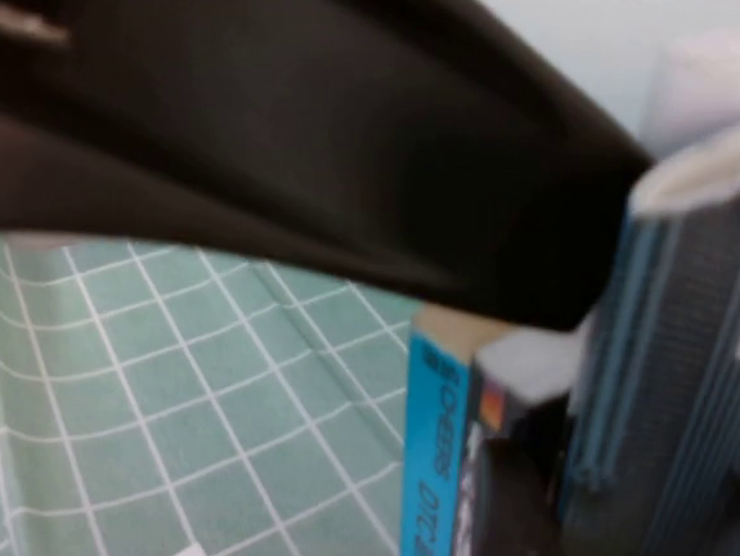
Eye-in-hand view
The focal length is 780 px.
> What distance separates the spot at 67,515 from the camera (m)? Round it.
0.37 metres
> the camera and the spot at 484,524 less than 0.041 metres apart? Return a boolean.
false
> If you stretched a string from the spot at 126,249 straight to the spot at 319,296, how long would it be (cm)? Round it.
15 centimetres
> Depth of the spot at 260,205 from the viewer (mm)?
73 millimetres
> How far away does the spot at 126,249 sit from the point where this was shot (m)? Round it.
0.56 metres
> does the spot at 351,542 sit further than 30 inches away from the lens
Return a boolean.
false
